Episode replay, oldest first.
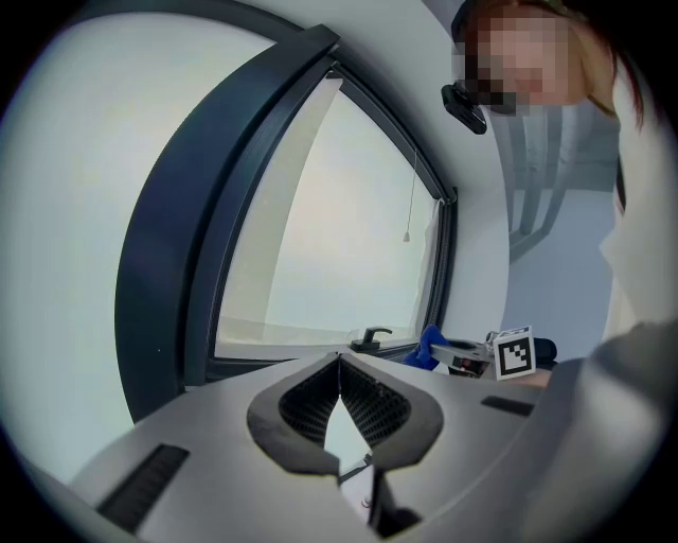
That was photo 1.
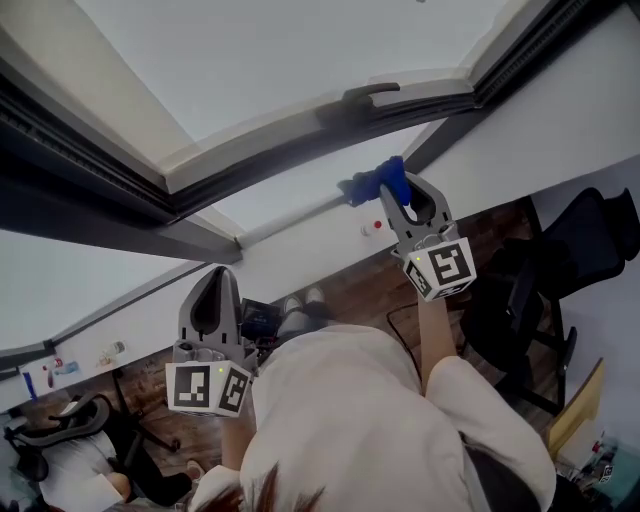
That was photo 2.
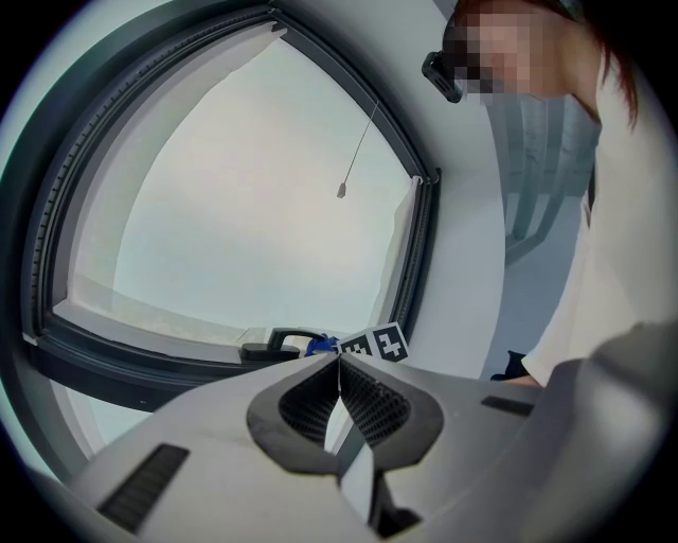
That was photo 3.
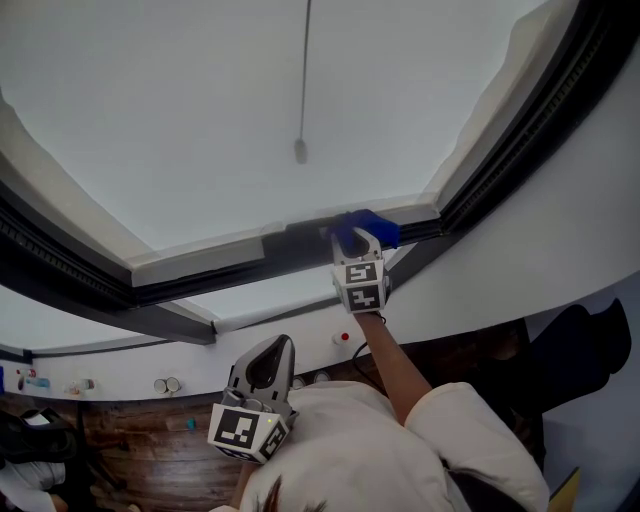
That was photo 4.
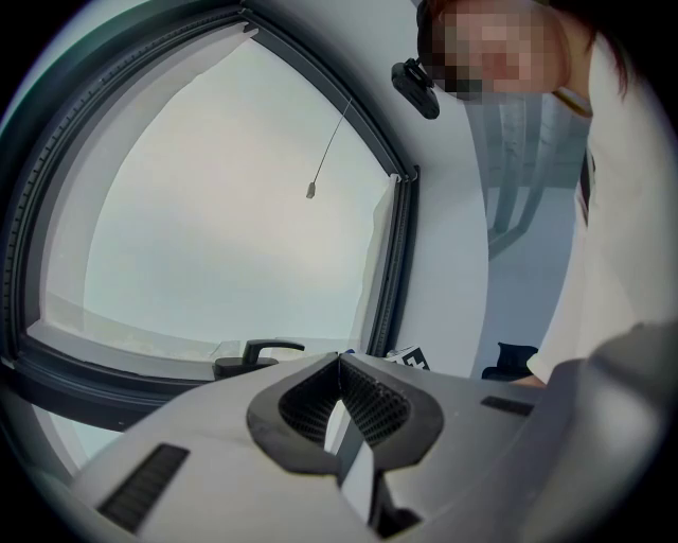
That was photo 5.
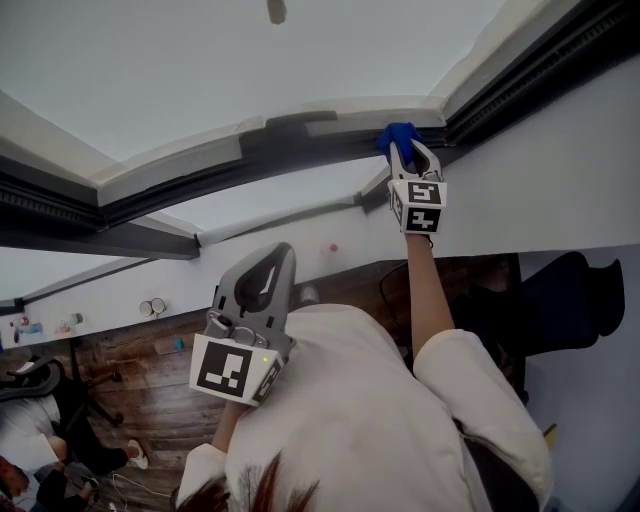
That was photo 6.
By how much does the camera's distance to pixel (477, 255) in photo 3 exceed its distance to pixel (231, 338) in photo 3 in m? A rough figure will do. 0.19
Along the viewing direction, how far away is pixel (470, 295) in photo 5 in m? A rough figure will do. 0.40
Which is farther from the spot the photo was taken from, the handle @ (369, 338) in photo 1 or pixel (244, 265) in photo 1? handle @ (369, 338) in photo 1
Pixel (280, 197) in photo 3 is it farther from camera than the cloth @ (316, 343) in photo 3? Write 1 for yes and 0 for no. 0
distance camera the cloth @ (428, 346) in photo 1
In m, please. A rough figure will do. 0.27
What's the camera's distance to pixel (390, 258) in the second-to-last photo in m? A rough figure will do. 0.56
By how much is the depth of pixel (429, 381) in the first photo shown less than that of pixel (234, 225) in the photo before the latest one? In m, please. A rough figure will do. 0.19
